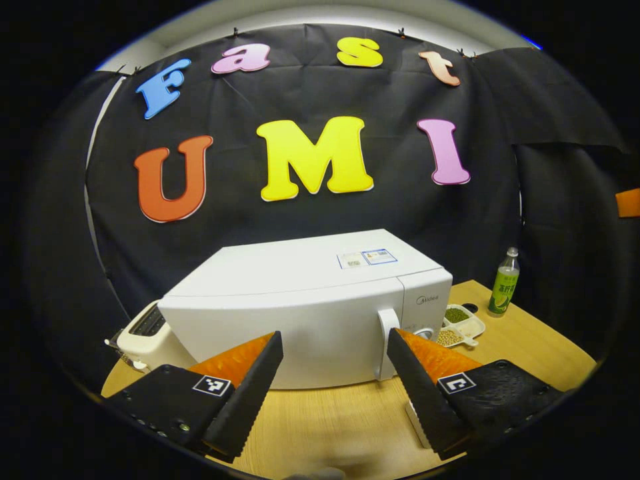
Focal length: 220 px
What depth does the camera see the point at (195,171) at in m? Digits only.
0.527
Is the point at (396,393) further back in the scene than the point at (460,168)? Write 1 for yes and 0 for no.
0
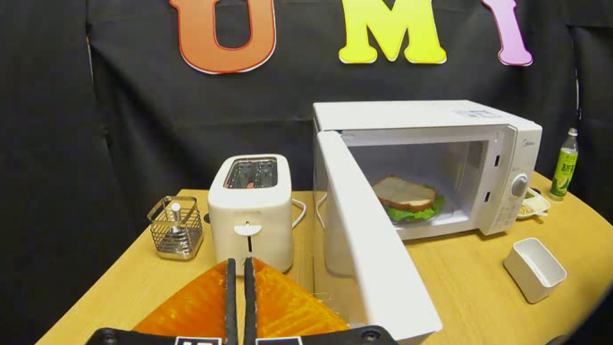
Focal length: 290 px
What depth does the camera see the point at (400,73) at in m? Digits only.
0.721
Is the point at (390,315) further back in the scene than the point at (48,108)? Write 1 for yes and 0 for no.
0
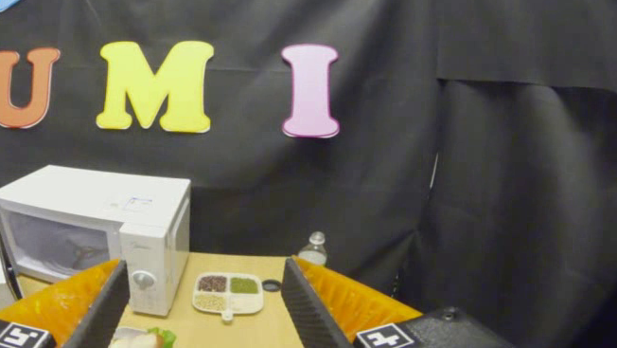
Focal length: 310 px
What depth does the camera see the point at (54,269) at in m? Digits only.
0.487
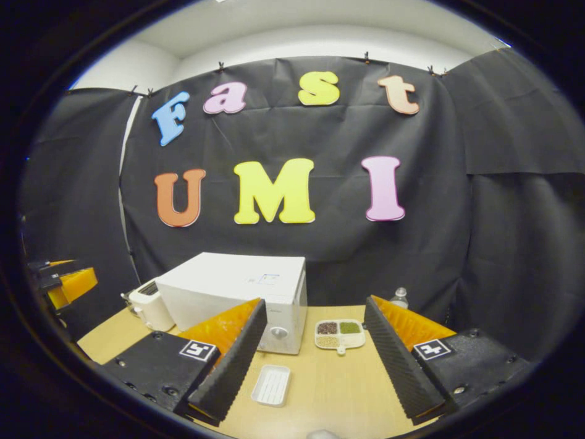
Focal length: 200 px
What depth does the camera see the point at (165,244) at in m? Digits only.
0.953
